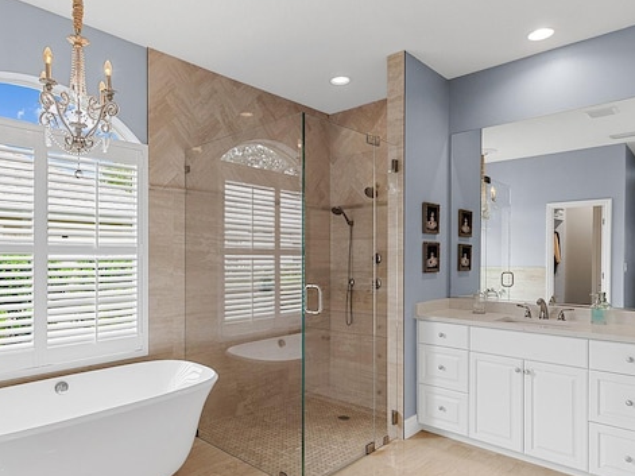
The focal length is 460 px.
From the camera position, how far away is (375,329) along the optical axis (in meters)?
3.33

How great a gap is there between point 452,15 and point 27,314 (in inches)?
122

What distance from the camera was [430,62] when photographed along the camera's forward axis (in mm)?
3538

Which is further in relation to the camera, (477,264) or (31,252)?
(477,264)

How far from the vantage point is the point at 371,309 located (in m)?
3.30

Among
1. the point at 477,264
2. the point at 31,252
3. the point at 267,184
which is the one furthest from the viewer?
the point at 477,264

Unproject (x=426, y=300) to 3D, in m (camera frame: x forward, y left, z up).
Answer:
(3.57, -0.83, -0.48)

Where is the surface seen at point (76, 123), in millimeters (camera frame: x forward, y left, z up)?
(2156, 1169, 553)

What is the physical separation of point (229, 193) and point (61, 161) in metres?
1.09

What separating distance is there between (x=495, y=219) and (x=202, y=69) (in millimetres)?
2593

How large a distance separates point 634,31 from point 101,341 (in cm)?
390

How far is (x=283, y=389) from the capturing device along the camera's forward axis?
303 cm

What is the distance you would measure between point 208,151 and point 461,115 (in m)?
2.03

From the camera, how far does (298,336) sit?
9.52 ft

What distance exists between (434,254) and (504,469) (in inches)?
60.9

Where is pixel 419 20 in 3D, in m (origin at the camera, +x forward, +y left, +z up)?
(2.94, -0.63, 1.34)

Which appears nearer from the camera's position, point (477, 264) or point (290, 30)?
point (290, 30)

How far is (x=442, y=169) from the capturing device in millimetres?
3772

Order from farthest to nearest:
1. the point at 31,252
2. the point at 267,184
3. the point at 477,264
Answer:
the point at 477,264
the point at 267,184
the point at 31,252

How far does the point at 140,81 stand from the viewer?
315 centimetres

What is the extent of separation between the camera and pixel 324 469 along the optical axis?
9.10 feet

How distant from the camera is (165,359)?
126 inches

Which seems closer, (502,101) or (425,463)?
(425,463)
